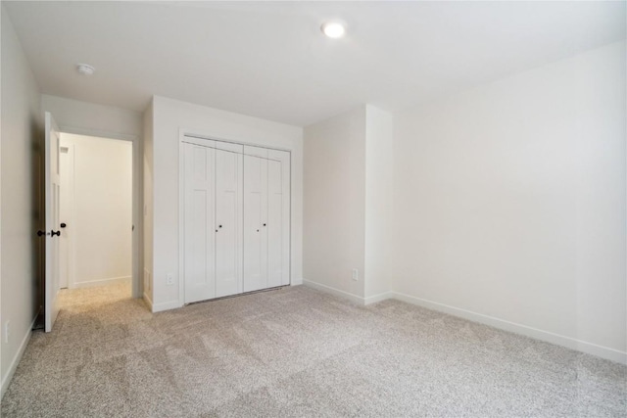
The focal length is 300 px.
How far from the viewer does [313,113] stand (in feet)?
12.2

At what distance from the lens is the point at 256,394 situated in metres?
1.73

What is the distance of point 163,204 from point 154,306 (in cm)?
109

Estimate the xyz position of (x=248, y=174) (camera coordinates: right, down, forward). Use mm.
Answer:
(-856, -450, 3904)

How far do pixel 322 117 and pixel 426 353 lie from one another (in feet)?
9.59

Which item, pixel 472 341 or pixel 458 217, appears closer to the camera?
pixel 472 341

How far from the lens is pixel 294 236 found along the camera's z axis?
4.32 m

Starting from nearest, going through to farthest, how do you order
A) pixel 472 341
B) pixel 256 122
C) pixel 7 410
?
pixel 7 410 → pixel 472 341 → pixel 256 122

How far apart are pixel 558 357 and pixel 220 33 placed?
3347 mm

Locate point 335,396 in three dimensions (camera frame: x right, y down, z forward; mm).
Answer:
(127, 1086, 1717)

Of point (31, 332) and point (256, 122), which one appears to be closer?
point (31, 332)

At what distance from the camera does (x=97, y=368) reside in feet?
6.58

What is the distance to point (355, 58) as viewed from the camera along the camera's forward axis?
2.38 metres

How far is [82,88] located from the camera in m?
2.96

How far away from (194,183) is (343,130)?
1.90 metres

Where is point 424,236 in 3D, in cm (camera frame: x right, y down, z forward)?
(125, 31, 333)

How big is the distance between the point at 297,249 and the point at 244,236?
0.84m

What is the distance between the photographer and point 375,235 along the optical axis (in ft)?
11.5

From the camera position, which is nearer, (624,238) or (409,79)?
(624,238)

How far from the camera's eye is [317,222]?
13.4 feet

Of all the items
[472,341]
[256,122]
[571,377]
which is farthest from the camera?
[256,122]

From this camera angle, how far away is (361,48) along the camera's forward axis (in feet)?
7.34

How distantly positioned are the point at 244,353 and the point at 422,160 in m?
2.65
